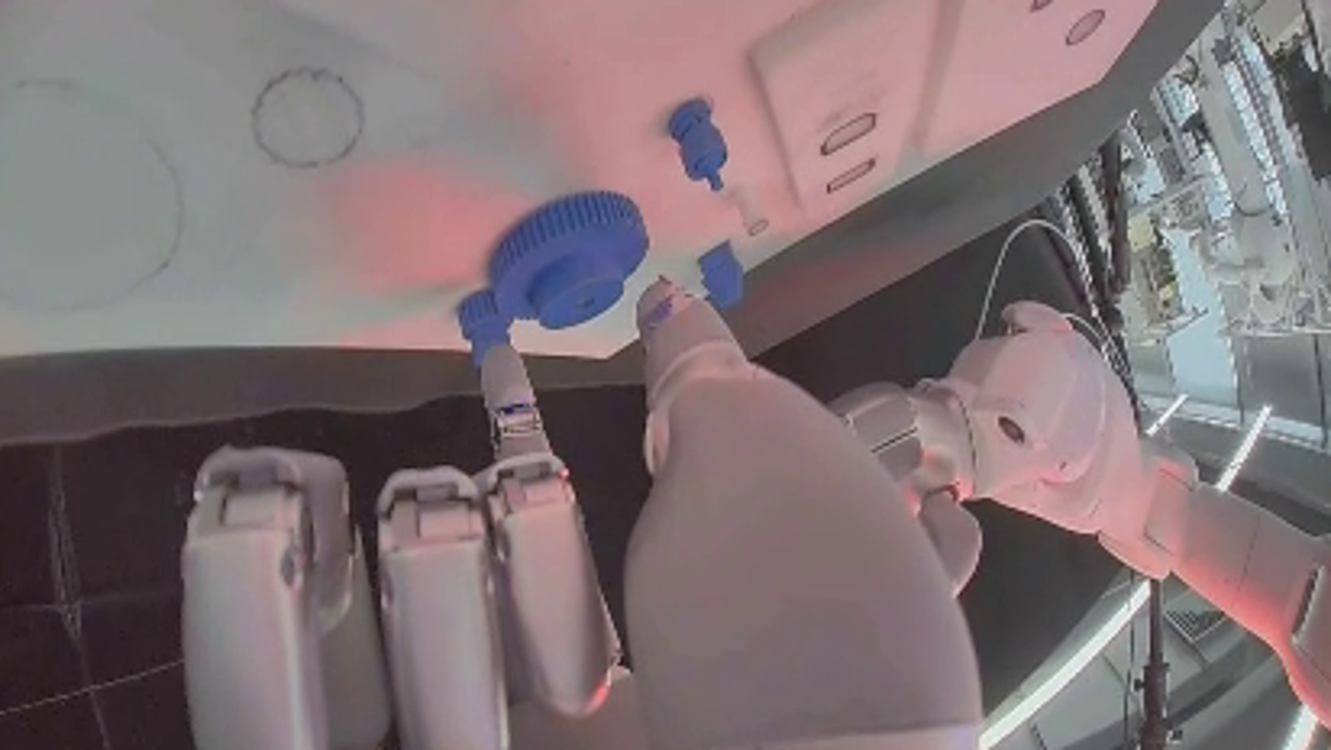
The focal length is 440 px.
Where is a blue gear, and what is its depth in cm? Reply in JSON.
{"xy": [570, 260], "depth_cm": 14.6}
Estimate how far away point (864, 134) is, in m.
0.147
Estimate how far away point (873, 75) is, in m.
0.116
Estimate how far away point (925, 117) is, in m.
0.148
